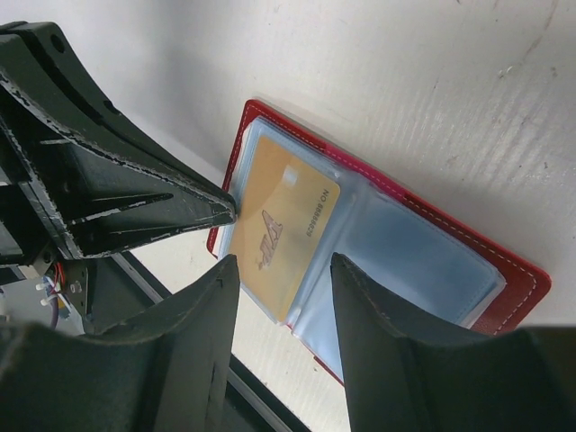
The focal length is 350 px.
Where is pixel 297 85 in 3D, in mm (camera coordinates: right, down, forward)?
(4, -66, 172)

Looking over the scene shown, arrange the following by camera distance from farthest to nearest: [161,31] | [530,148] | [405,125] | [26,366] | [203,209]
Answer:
[161,31]
[203,209]
[405,125]
[530,148]
[26,366]

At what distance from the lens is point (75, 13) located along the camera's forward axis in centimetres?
29.8

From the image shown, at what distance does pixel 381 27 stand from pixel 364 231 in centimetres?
8.5

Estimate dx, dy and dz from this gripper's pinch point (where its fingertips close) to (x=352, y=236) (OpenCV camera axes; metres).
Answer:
(0.029, -0.011, 0.006)

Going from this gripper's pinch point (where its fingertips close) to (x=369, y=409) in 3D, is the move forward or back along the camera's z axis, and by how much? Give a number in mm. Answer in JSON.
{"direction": "back", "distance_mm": 66}

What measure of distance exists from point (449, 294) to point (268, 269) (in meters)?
0.090

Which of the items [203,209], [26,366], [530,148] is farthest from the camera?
[203,209]

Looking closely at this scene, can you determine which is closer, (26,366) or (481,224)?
(26,366)

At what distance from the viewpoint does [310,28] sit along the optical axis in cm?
16.3

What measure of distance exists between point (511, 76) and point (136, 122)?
0.803 ft

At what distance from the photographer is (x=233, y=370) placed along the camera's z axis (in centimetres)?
24.5

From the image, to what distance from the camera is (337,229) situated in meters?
0.159

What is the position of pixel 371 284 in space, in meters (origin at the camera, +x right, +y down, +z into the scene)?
(0.025, 0.019, 0.106)

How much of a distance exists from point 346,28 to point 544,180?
10.0cm

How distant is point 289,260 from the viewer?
0.580 ft

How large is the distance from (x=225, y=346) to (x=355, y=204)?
0.079m

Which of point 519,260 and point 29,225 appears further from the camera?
point 29,225

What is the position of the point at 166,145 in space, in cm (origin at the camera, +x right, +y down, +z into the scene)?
(-8.6, -5.3, 24.8)

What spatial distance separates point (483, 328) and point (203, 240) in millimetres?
172

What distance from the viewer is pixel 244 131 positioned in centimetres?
19.5

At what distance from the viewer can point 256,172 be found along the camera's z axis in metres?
0.184

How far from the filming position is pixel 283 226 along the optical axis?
176 mm

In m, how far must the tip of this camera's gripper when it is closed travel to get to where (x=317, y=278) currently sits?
0.027

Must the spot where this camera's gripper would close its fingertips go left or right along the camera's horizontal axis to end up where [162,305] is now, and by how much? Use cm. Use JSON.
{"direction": "left", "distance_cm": 3.2}

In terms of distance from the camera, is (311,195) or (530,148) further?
(311,195)

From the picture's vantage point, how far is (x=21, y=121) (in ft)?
0.447
